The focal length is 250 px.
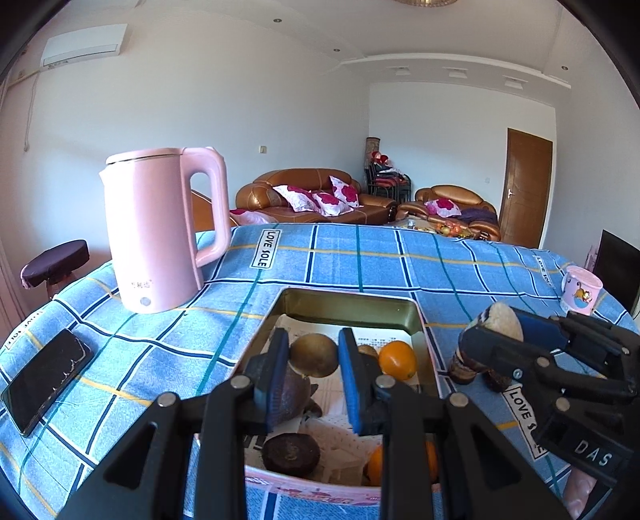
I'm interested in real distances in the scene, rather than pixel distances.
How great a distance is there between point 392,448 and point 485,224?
11.797 ft

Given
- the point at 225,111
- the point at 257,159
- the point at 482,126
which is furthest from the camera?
the point at 482,126

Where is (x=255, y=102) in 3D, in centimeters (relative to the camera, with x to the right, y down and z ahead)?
(-64.5, -191.3, 219.5)

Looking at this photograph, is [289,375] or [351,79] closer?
[289,375]

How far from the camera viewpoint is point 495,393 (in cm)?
17.4

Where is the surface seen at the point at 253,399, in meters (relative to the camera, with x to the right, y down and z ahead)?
(-0.020, 0.042, 0.073)

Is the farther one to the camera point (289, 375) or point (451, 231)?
point (451, 231)

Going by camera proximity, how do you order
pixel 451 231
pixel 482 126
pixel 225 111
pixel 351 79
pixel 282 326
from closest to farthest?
pixel 282 326
pixel 451 231
pixel 225 111
pixel 482 126
pixel 351 79

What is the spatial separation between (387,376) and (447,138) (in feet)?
14.849

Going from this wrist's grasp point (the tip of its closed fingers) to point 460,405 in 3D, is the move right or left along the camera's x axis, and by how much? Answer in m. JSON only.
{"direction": "right", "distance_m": 0.048}

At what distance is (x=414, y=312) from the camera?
0.798 feet

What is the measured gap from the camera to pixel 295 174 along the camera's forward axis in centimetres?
274.1

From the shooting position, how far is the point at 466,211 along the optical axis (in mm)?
2928

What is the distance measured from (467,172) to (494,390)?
4283mm

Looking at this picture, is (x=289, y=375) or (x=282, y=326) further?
(x=282, y=326)

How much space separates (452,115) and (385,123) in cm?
129.9

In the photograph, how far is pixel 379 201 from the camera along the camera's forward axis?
3.388m

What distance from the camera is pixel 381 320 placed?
27.3 centimetres

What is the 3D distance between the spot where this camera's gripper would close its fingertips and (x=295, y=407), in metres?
0.062

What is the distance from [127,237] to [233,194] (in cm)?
240.3

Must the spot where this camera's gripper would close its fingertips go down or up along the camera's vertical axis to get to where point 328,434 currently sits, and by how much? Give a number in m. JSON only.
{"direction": "down", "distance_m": 0.087}

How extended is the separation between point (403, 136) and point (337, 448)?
468.0cm

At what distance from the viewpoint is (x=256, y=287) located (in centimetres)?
35.1

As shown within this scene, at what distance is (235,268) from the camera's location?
0.387 m

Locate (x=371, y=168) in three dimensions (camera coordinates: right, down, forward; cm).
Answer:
(99.8, -179.3, 380.9)

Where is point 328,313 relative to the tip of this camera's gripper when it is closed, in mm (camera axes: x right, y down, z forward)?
(18, 11, 152)

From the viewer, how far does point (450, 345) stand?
24.7 centimetres
